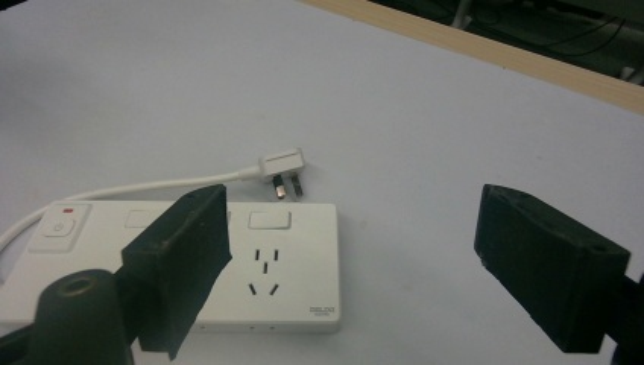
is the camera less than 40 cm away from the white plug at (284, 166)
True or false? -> True
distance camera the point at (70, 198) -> It's roughly 26.7 cm from the lens.
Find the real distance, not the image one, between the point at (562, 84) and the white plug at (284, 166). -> About 34.5 cm apart.
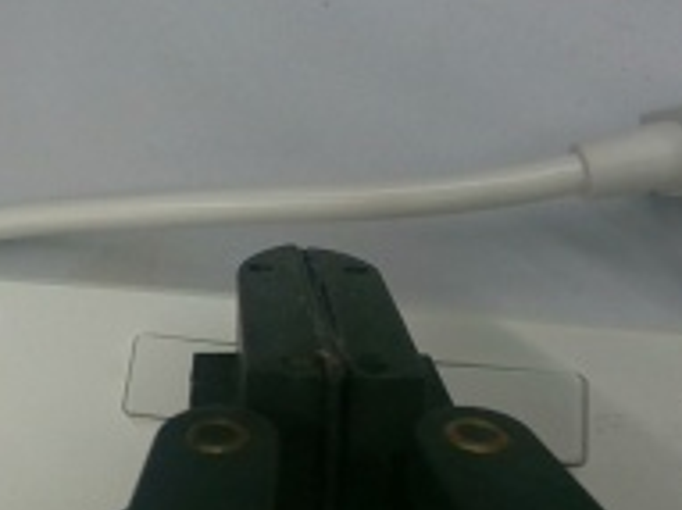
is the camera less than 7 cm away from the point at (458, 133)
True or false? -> False
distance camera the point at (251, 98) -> It's roughly 17.5 cm from the lens.
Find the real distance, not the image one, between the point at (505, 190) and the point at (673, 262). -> About 4.0 cm apart.
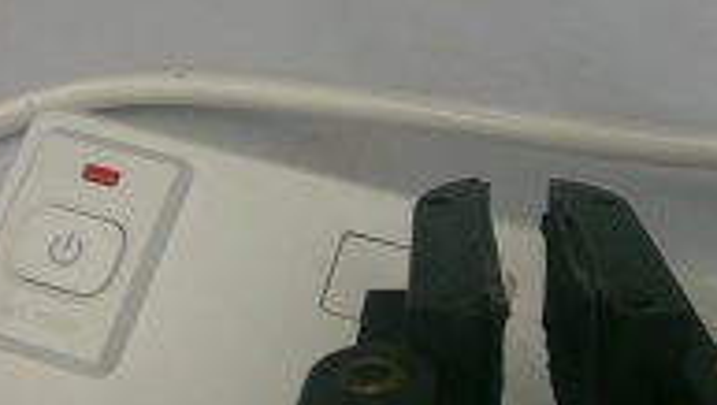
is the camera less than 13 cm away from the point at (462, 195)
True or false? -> True
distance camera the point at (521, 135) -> It's roughly 14.2 cm from the lens.
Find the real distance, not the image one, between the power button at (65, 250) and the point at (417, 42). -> About 8.2 cm apart.
